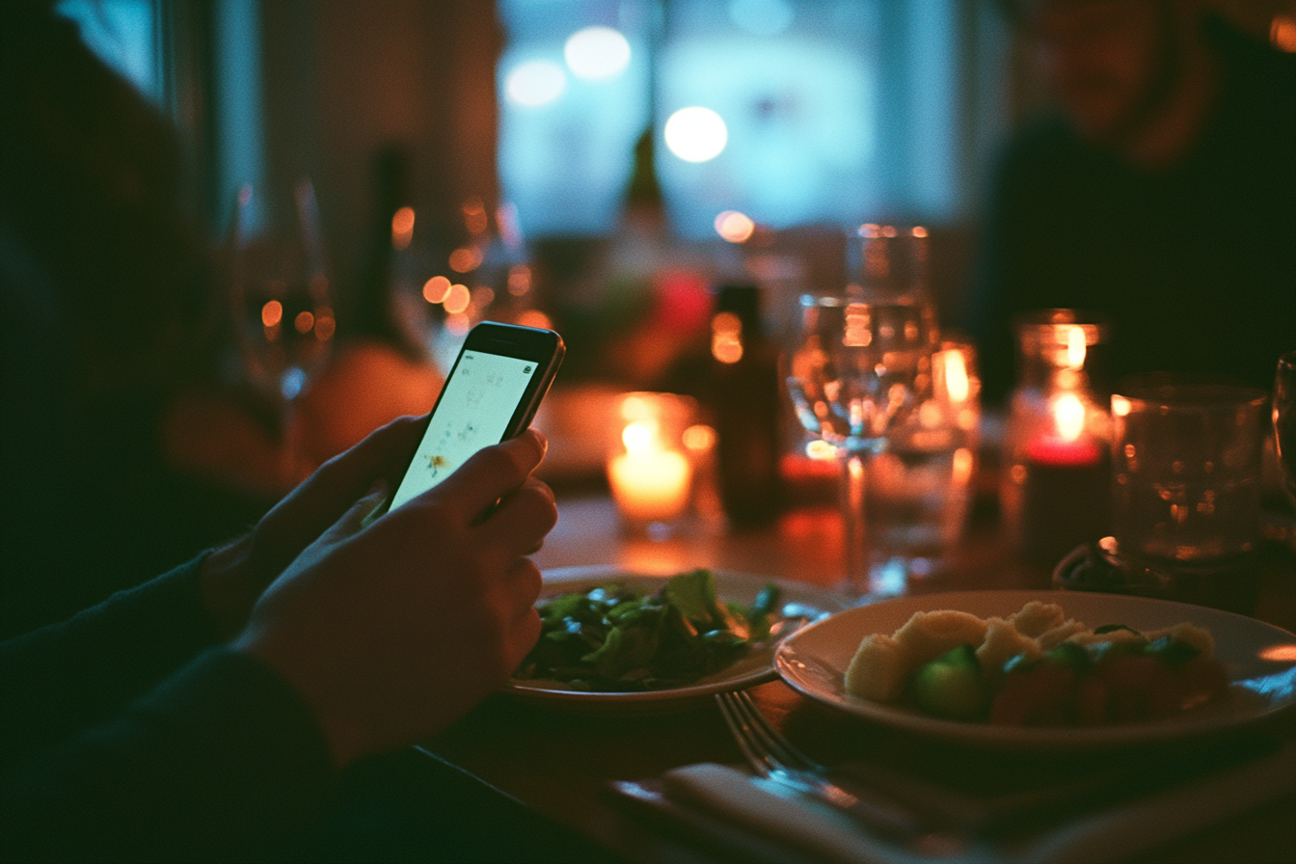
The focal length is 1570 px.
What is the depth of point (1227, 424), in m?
0.875
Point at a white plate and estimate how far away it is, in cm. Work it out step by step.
Location: (652, 583)
Edges: (504, 687), (844, 604)
Apparent size = sqrt((844 - 504)**2 + (687 - 604)**2) = 350 px
True size ~ 20.0 cm
Depth = focal length * true size / apparent size = 1570 * 20.0 / 350 = 89.7 cm
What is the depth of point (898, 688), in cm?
72.5
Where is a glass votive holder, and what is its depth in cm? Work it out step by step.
Location: (1057, 437)
Edges: (1051, 564), (1062, 310)
Apparent size = sqrt((1062 - 1051)**2 + (564 - 310)**2) = 254 px
True size ~ 18.0 cm
Depth = focal length * true size / apparent size = 1570 * 18.0 / 254 = 111.3 cm
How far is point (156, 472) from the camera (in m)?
1.552
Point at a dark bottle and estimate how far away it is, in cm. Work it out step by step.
Location: (745, 407)
Edges: (738, 285), (750, 526)
Apparent size = sqrt((750 - 738)**2 + (526 - 285)**2) = 241 px
True size ~ 19.1 cm
Depth = focal length * true size / apparent size = 1570 * 19.1 / 241 = 124.4 cm
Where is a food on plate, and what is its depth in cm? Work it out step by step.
Location: (1037, 668)
Edges: (850, 663), (1227, 676)
Apparent size = sqrt((1227 - 850)**2 + (676 - 663)**2) = 377 px
True size ~ 17.0 cm
Depth = focal length * true size / apparent size = 1570 * 17.0 / 377 = 70.8 cm
